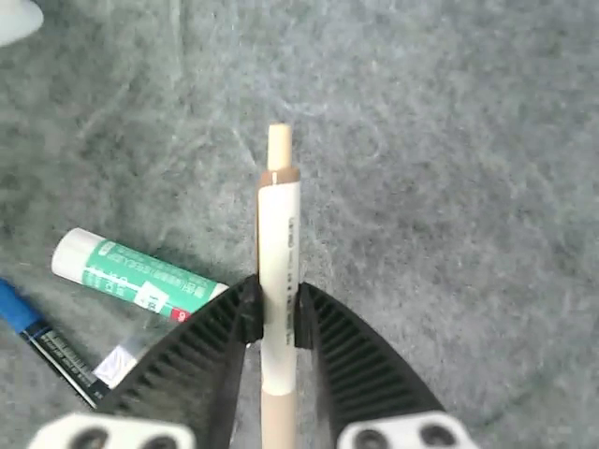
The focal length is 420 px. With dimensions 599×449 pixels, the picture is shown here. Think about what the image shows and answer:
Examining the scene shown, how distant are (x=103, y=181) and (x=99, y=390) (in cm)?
9.0

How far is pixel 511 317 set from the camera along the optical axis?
0.183 metres

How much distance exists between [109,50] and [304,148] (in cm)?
9.0

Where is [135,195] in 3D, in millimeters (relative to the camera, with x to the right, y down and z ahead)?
(-67, -11, 179)

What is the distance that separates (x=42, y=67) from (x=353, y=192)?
5.46 inches

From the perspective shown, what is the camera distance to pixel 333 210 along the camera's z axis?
0.178m

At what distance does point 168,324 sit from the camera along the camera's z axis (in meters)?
0.183

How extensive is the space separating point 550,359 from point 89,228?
0.206 meters

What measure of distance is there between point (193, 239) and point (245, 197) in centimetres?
2.9

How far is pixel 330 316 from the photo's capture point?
0.113 meters

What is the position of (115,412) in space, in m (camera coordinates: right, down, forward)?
(-0.033, 0.035, 0.079)

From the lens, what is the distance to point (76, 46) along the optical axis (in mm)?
176

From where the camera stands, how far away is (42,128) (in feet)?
0.582

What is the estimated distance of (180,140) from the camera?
17.6cm

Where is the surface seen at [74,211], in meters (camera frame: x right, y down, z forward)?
(-0.093, -0.004, 0.180)

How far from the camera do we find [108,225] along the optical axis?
0.180 m

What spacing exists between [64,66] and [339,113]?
115 millimetres

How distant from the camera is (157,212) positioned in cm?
17.9
